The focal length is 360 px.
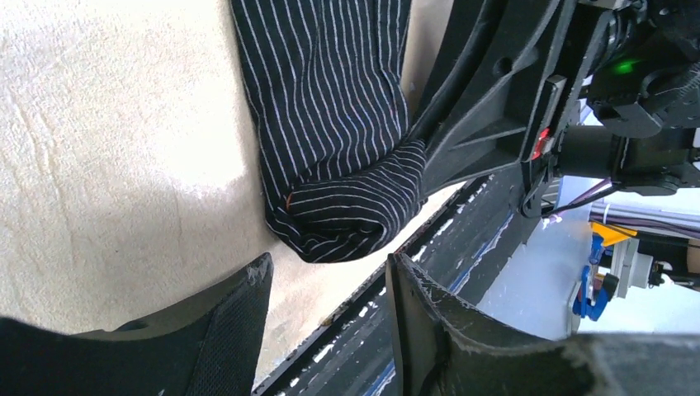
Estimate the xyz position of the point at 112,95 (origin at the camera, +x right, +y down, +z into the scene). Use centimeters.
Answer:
(-7.6, -3.3, 11.0)

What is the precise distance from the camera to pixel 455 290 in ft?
1.009

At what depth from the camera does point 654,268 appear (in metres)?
1.150

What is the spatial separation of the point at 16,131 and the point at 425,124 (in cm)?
16.1

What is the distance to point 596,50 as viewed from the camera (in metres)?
0.175

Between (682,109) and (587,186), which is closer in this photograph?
(682,109)

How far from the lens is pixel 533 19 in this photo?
15.4 centimetres

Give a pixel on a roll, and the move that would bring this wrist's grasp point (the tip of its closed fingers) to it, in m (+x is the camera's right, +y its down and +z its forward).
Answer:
(347, 214), offset (0.004, -0.019, -0.003)

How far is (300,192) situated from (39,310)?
0.093 m

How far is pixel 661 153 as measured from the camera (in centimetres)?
34.1

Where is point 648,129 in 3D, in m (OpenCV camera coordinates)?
(0.211, -0.052, 0.253)

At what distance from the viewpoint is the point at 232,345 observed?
0.096 meters

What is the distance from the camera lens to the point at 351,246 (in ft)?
0.487

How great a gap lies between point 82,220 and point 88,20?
0.060m

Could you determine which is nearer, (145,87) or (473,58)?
(145,87)

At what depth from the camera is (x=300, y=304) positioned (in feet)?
0.609

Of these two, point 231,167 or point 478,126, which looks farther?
point 478,126

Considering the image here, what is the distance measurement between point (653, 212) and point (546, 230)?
0.332 meters
